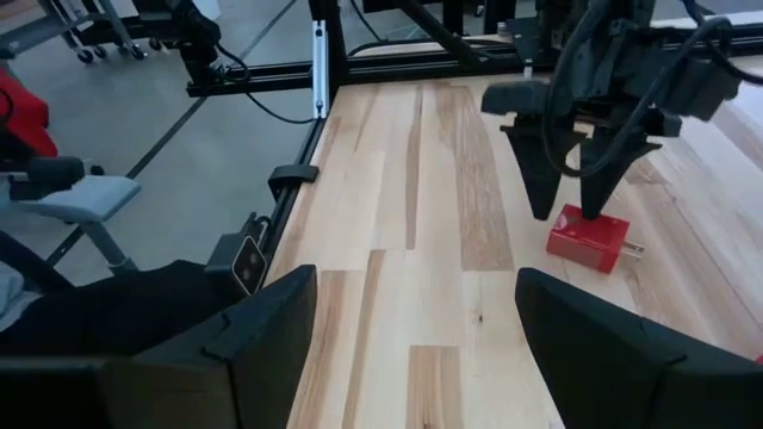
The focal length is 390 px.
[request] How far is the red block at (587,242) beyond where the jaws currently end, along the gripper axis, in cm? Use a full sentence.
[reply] Measured along the approach axis, the fingertips are short of the red block at (587,242) by 20.1 cm.
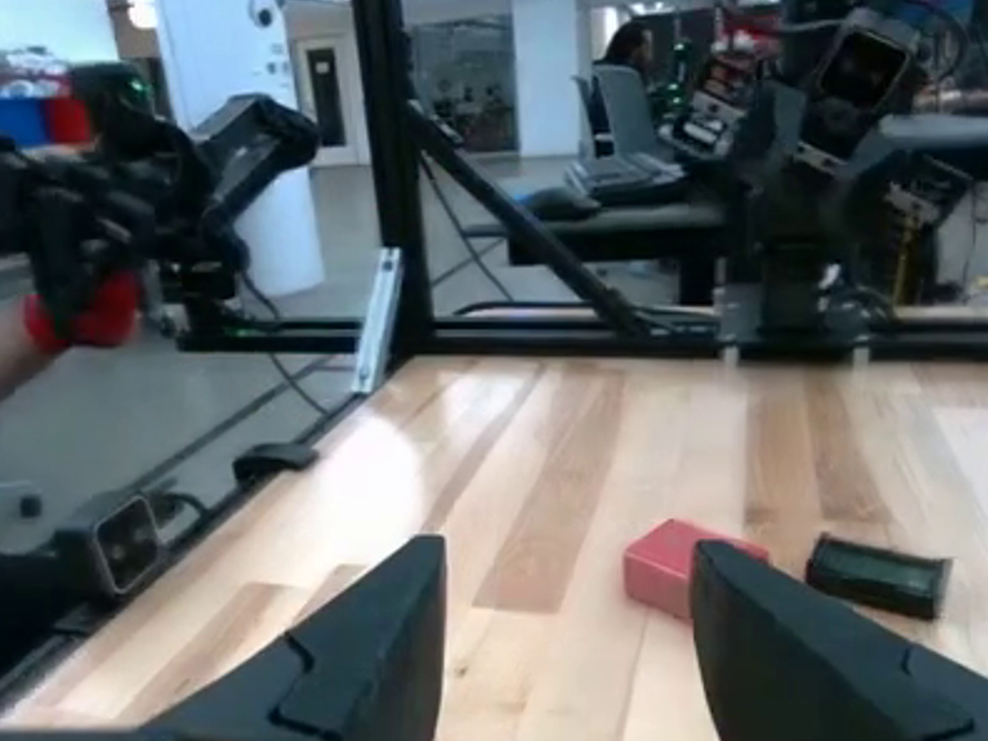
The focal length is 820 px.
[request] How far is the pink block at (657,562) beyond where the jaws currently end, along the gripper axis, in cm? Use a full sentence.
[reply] Measured along the approach axis, the fingertips are short of the pink block at (657,562) by 25.5 cm.
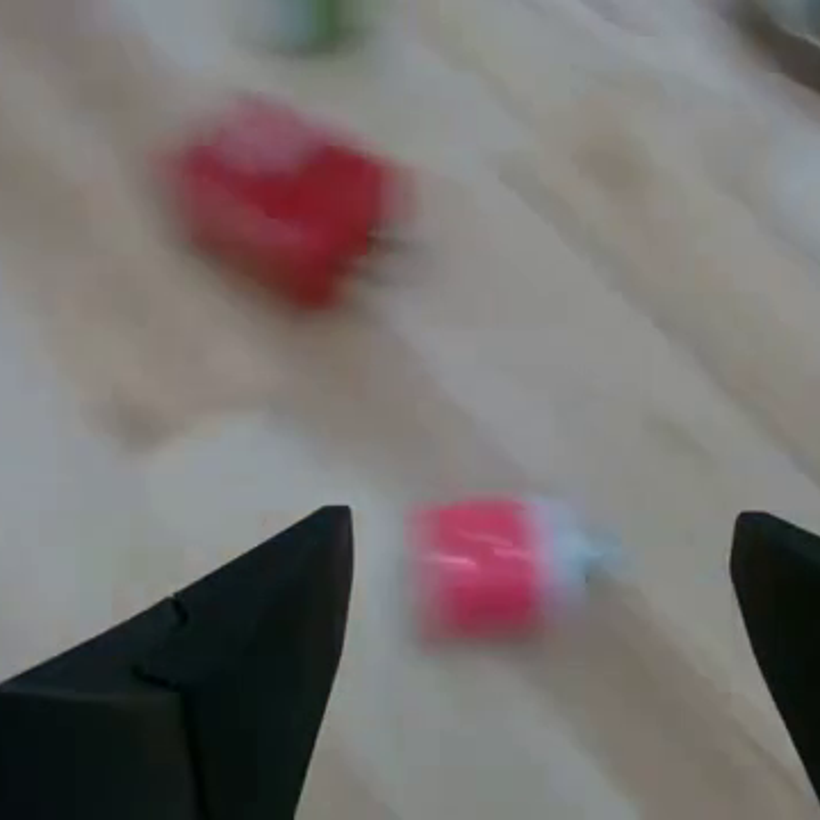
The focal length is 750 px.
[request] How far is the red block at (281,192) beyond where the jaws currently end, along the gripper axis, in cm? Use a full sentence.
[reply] Measured along the approach axis, the fingertips are short of the red block at (281,192) by 12.7 cm.
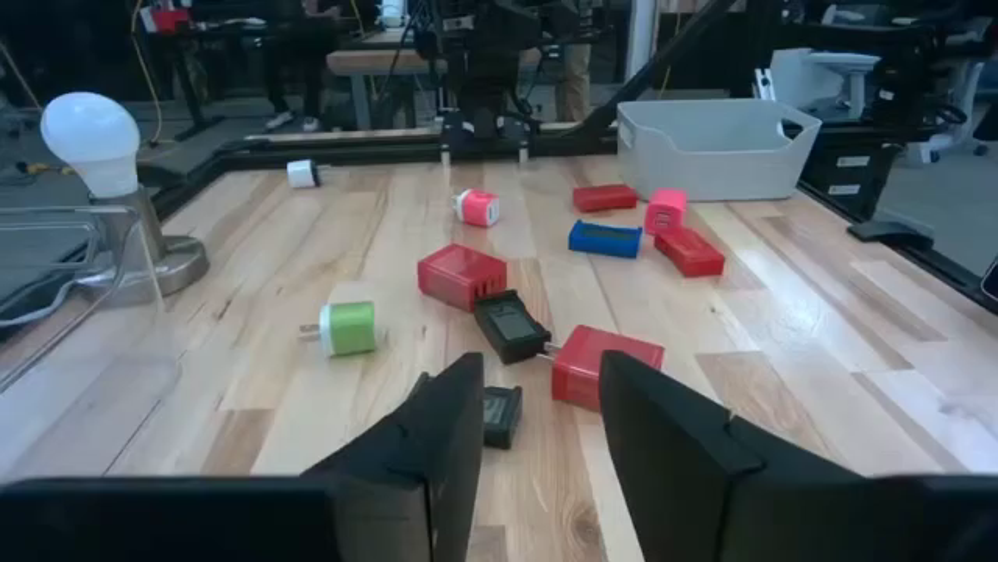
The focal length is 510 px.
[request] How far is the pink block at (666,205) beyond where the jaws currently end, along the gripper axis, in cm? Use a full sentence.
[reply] Measured along the approach axis, the fingertips are short of the pink block at (666,205) by 38.1 cm.
